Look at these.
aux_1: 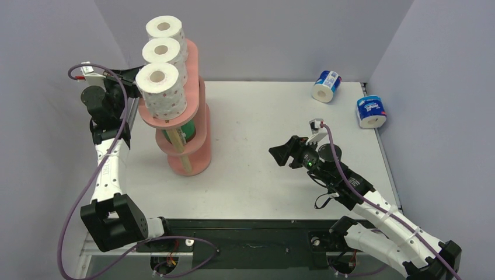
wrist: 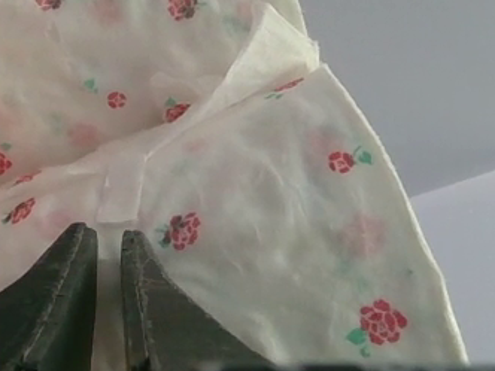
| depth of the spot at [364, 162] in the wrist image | 15.9 centimeters |
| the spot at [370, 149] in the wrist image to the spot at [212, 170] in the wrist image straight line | 3.8 centimeters |
